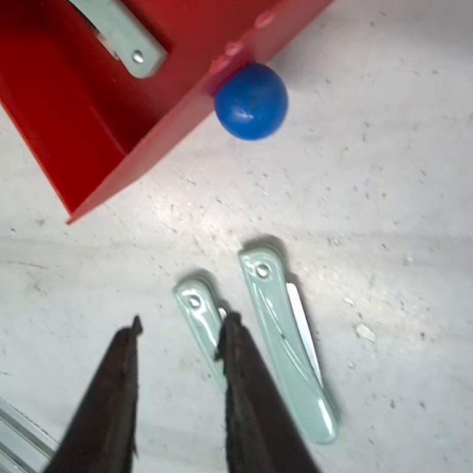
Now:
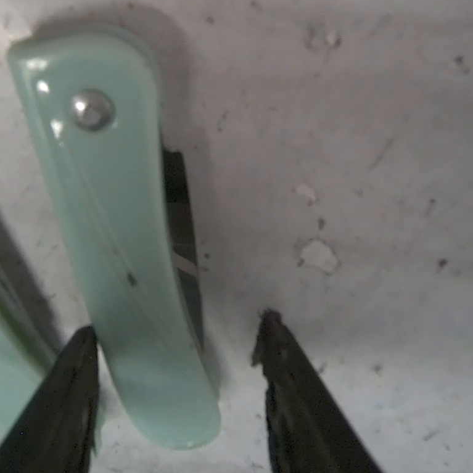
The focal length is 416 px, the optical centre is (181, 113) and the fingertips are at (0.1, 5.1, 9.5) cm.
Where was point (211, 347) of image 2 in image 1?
[334, 388]
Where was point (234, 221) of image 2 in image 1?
[324, 315]
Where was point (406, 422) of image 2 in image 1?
[460, 451]
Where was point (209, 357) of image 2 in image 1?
[332, 394]
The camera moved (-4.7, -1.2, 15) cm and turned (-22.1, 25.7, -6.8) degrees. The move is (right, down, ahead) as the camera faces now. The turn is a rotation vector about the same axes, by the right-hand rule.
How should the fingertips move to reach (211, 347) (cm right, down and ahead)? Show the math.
Same point in image 1: (334, 388)
Lens distortion: small, but non-square pixels can throw off triangulation
Depth ≈ 9.7 cm
Right of the camera ≈ 0.7 cm
Down from the camera ≈ 5.1 cm
Offset = (right, down, depth) − fingertips = (0.7, 5.1, 9.7) − (0.1, 5.1, 9.5) = (0.6, 0.0, 0.2) cm
Between the fingers? yes
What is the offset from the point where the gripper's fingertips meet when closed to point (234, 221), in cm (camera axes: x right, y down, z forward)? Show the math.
Same point in image 1: (324, 315)
Lens distortion: small
With the camera's turn undone = (324, 315) rotated by (22.1, -25.7, 6.8) degrees = (113, 138)
Parallax in x = 113 − 234 = -121 px
Pixels from centre = 113 − 181 = -68 px
Depth = (focal length × move right − pixels from centre × move ahead) ÷ parallax = (416 × (-4.7) − (-68) × 15) ÷ (-121) = (-1955.2 − (-1020)) ÷ (-121) = -935.2 ÷ (-121) = 7.7 cm
Right of the camera = (x − centre x) × depth ÷ focal length = (234 − 181) × 7.7 ÷ 416 = 1.0 cm
Down from the camera = (y − centre y) × depth ÷ focal length = (221 − 113) × 7.7 ÷ 416 = 2.0 cm
Offset = (right, down, depth) − fingertips = (1.0, 2.0, 7.7) − (0.1, 5.1, 9.5) = (0.9, -3.1, -1.8) cm
Between the fingers? no
